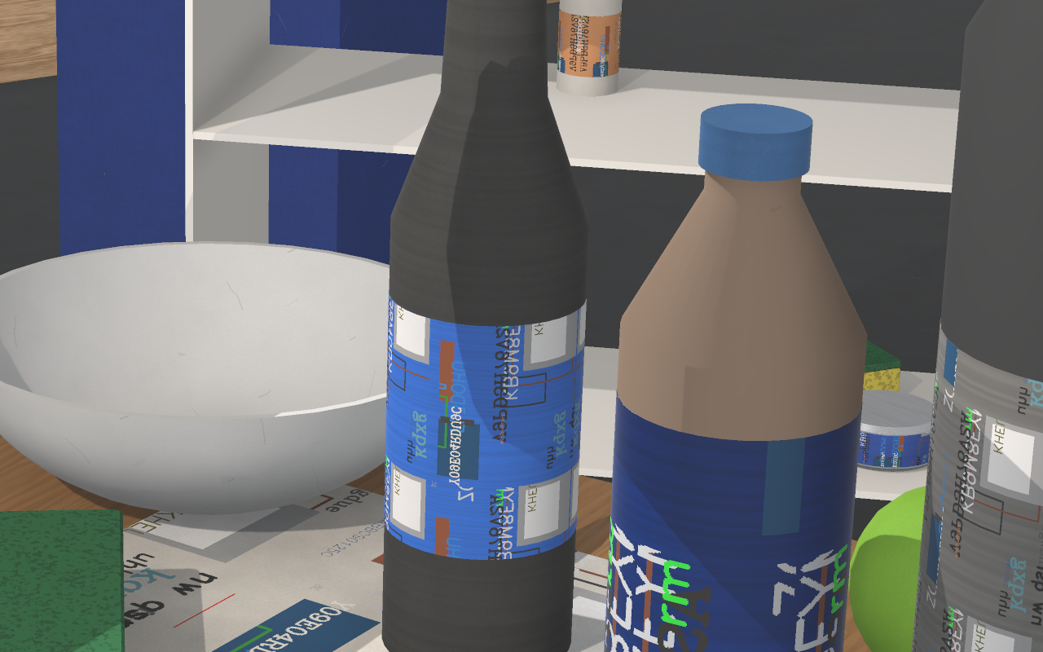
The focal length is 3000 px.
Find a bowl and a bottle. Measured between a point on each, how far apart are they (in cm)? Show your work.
Bowl: pixel (199, 363), depth ≈ 112.7 cm
Bottle: pixel (737, 414), depth ≈ 79.4 cm
Offset in the image plane ≈ 17.9 cm
Depth offset = 112.7 - 79.4 = 33.3 cm
Straight-line distance = √(offset in the image plane² + depth offset²) = √(17.9² + 33.3²) = 37.8 cm
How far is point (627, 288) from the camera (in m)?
3.327
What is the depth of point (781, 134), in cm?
78.9
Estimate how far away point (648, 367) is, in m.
0.804
